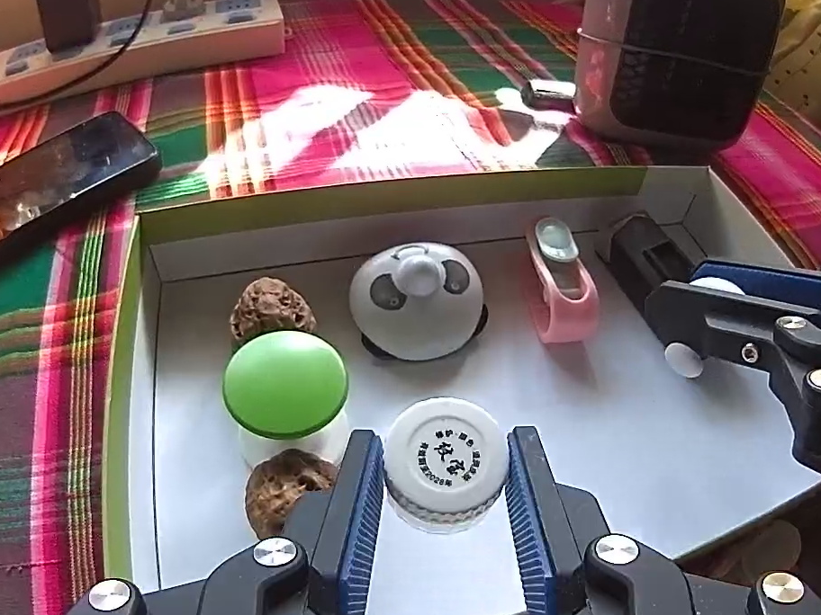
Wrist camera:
Is the sign of range_to(the power strip) minus range_to(the white round bottle cap near (443, 445)) negative or positive? -> positive
On a slide of this picture viewed from its reverse side, which way from the white round gadget near (419, 303) is the power strip, left or right? -> right
A gripper sweeps horizontally across the image from the right edge to the left edge. Which does it pass first, the power strip or the white round bottle cap near (443, 445)? -> the white round bottle cap
If the image is revealed gradually from the bottom up, which of the white round gadget near (419, 303) or the power strip appears last? -> the power strip
From the camera's view, does putting your hand on the left side of the white round gadget near (419, 303) and pushing move the white round gadget near (419, 303) toward the pink gadget near (563, 298)? -> yes
If arms enter from the left and right edges of the photo and the nearer arm always does the grasp, should the left arm take the pink gadget near (563, 298)? -> no
